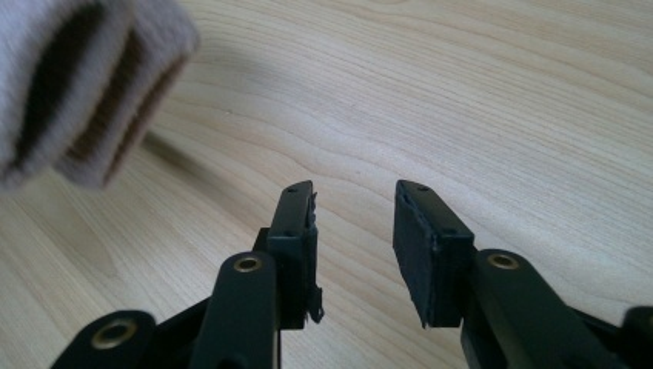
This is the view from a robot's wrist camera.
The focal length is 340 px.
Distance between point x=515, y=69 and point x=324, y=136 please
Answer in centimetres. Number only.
10.8
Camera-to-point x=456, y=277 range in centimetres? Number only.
7.3
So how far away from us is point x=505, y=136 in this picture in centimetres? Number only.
16.5
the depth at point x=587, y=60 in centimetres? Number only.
17.0
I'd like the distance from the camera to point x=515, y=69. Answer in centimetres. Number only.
17.7
